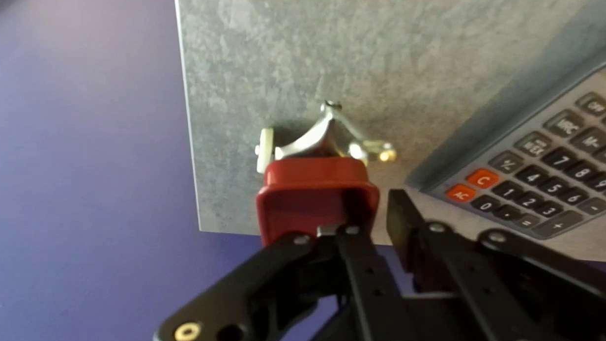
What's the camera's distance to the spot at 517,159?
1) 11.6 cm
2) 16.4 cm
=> 2
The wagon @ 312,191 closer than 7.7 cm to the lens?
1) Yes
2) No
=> 2
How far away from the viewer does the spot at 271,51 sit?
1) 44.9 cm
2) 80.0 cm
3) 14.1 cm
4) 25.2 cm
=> 3
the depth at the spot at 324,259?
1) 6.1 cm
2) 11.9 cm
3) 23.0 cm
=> 2
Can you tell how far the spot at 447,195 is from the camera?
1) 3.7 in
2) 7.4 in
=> 2
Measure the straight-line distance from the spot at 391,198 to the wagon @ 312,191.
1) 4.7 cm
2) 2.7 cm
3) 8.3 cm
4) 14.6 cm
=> 1
